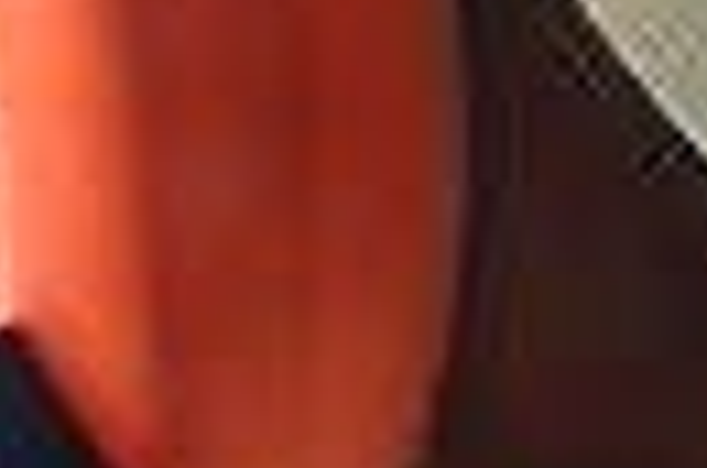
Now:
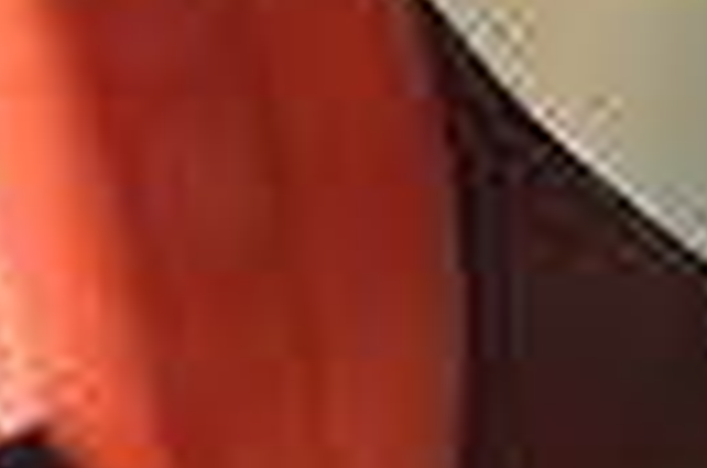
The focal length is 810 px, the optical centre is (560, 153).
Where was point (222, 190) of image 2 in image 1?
[237, 107]
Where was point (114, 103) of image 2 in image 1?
[139, 3]
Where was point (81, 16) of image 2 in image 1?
out of view
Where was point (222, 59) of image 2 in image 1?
out of view
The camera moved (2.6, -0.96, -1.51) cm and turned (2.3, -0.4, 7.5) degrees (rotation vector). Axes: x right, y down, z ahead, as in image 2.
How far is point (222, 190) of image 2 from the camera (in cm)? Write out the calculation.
Same point in image 1: (237, 107)
Lens distortion: too large to triangulate
Depth ~ 73.9 cm
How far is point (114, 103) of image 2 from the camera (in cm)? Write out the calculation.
Same point in image 1: (139, 3)
Lens distortion: too large to triangulate
Depth ~ 64.0 cm
